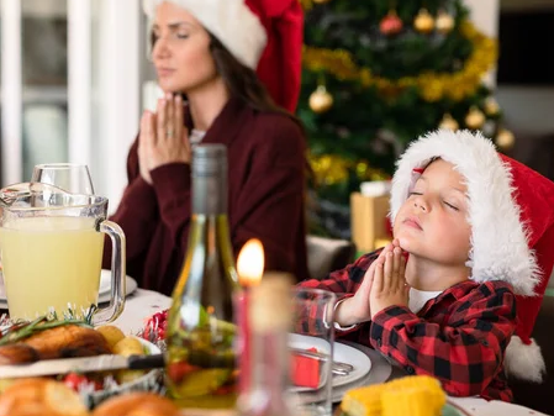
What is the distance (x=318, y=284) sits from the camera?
1.36 m

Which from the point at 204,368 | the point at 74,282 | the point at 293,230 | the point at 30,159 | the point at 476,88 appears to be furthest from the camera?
the point at 30,159

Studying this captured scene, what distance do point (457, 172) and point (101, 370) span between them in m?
0.72

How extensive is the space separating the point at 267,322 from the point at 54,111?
13.6 ft

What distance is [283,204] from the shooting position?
199cm

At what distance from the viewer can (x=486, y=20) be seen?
4.31 meters

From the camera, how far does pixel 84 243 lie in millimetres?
1127

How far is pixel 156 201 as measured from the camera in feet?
6.83

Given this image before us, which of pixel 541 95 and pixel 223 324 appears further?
pixel 541 95

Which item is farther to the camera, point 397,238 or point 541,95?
point 541,95

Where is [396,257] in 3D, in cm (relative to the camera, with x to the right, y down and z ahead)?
(16, 7, 116)

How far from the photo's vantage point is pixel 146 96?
3967mm

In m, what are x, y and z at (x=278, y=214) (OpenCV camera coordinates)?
(0.00, 0.01, 1.97)

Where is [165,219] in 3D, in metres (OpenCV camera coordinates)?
(-0.25, 0.03, 1.95)

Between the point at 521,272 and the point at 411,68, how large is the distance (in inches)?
98.4

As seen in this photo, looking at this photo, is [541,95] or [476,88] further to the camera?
[541,95]

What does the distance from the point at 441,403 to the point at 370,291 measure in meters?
0.43

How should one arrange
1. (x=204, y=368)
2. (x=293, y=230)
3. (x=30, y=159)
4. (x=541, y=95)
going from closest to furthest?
(x=204, y=368) → (x=293, y=230) → (x=30, y=159) → (x=541, y=95)

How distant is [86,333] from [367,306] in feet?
1.63

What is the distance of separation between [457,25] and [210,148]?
3.25 metres

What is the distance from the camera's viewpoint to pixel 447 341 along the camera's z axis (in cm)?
108

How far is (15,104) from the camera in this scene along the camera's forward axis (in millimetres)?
4680

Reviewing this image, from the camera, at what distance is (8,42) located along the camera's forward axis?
15.2 feet
